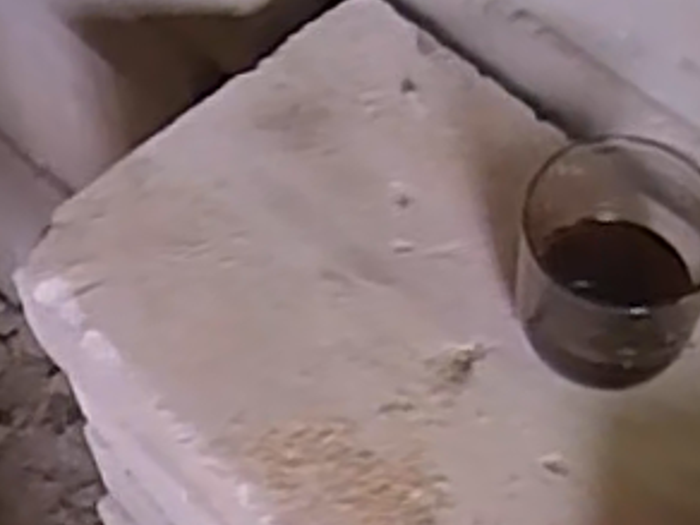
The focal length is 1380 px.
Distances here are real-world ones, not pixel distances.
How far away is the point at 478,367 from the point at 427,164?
0.089m

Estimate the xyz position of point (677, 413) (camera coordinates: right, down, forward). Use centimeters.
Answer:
(11.5, 5.3, 48.4)

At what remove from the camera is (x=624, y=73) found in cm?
53.8

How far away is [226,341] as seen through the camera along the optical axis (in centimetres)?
50.3

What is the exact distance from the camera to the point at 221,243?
0.525 metres

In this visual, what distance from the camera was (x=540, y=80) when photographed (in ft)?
1.854

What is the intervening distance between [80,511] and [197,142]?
95.2cm

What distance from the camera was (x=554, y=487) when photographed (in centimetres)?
47.2

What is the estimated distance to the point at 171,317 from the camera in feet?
1.675

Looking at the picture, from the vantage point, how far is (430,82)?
0.561 metres

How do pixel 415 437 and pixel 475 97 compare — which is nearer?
pixel 415 437

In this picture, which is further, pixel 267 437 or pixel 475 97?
pixel 475 97

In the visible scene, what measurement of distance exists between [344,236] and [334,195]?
0.064ft

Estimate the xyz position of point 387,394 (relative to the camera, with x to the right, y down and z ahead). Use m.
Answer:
(0.013, 0.046, 0.492)

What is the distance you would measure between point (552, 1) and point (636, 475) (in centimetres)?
19.1

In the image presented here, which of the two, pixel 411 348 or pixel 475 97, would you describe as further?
pixel 475 97

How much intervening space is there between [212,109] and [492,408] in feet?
0.556

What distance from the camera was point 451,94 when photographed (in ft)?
1.836

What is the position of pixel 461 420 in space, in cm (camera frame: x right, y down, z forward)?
(3.9, 5.5, 48.9)

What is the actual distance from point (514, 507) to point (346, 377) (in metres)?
0.075

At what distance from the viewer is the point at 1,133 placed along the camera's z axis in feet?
4.137
